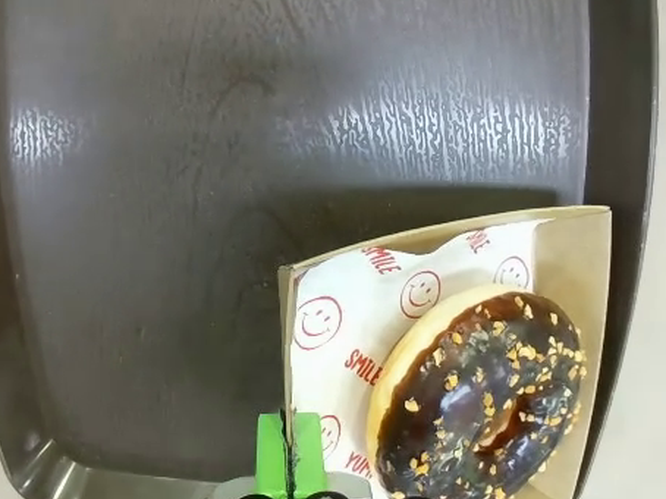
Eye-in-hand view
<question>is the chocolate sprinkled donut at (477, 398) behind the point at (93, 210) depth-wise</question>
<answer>No.</answer>
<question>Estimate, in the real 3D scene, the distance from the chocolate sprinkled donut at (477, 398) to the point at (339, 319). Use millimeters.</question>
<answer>Straight line: 51 mm.</answer>
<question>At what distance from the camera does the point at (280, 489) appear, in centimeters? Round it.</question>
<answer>11 cm.</answer>
